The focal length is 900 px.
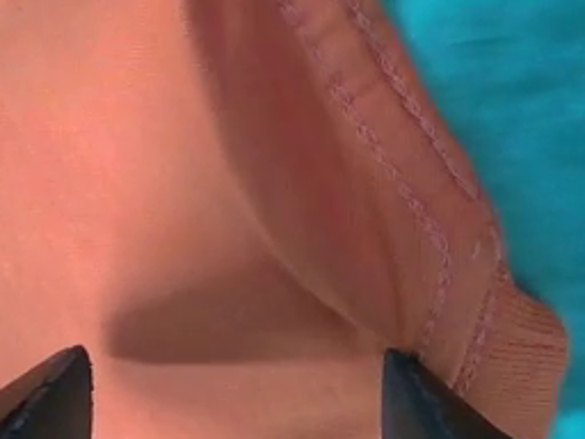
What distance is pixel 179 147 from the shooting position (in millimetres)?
137

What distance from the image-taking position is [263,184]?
13.5cm

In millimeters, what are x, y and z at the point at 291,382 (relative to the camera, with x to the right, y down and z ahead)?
(0, 28, 153)

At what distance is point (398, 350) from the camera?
14.3 cm

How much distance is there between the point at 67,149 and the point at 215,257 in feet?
0.095

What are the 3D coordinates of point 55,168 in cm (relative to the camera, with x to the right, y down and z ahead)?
(-3.8, -0.8, 14.4)

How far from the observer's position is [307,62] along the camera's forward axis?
0.129 m

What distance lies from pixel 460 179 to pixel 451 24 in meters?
0.022

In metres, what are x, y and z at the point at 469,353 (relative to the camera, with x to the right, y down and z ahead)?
(0.028, 0.021, 0.141)

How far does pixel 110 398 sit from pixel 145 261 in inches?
1.19

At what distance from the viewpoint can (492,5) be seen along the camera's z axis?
122 mm

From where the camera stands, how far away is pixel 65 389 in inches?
5.06

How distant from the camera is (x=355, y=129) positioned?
0.131 meters

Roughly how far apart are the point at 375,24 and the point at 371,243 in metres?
0.033

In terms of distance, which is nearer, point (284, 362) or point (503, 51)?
point (503, 51)

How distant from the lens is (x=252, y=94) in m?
0.131

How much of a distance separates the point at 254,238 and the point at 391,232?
21 mm

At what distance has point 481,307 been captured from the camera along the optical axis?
0.139m

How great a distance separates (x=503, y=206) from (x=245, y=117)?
4.0cm
